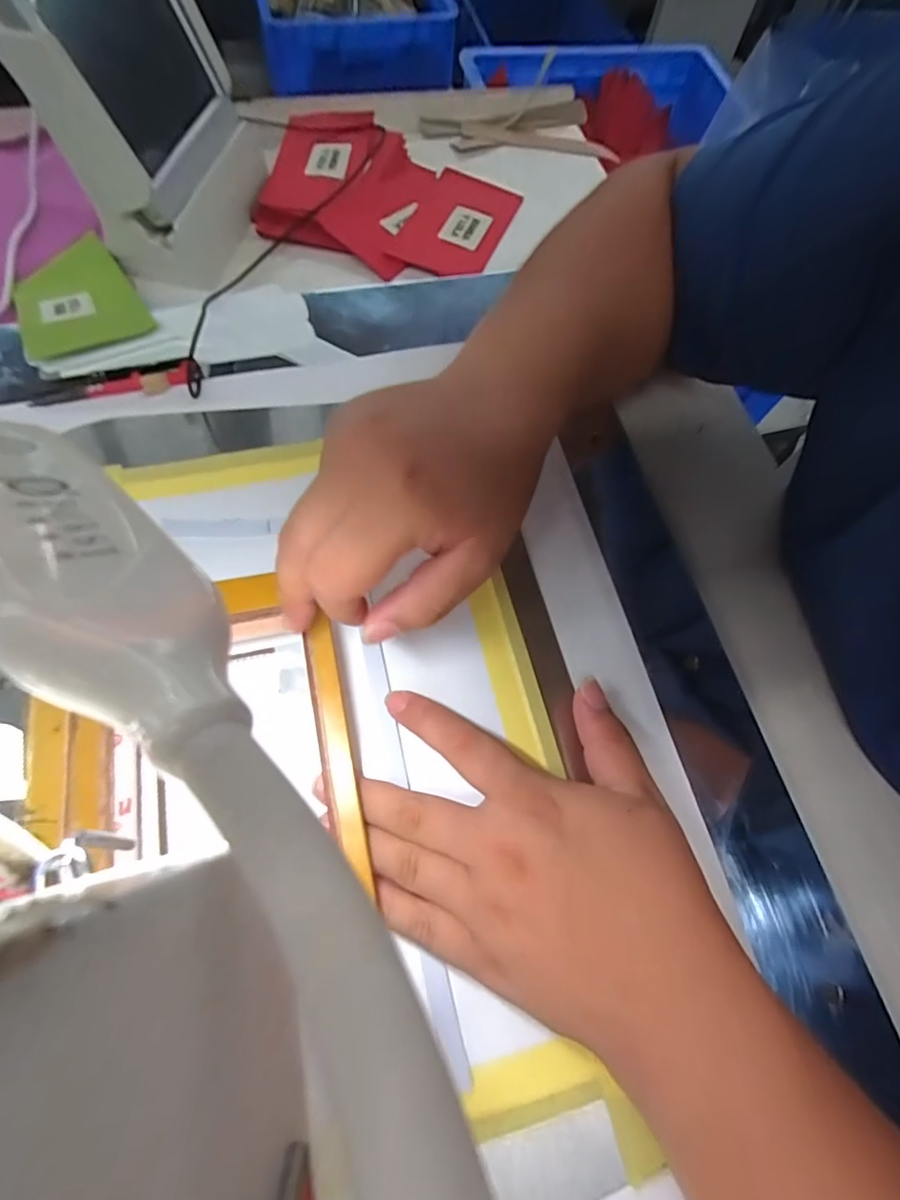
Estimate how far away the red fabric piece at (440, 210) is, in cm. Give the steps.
Edge pixels: (377, 186), (504, 235)
True size ~ 12.2 cm
Apparent size = sqrt((504 - 377)**2 + (235 - 186)**2) = 136 px
Focal length ~ 500 px
Distance from the camera = focal length * true size / apparent size = 500 * 12.2 / 136 = 44.9 cm
